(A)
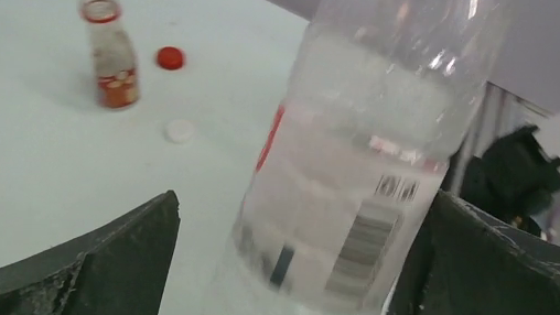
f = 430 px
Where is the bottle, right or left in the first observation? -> right
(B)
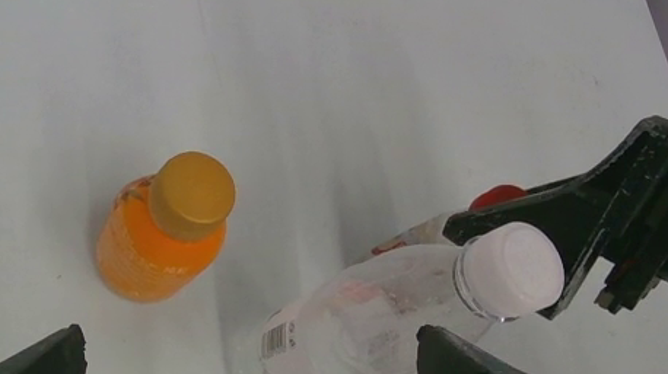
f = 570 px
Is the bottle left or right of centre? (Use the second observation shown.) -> left
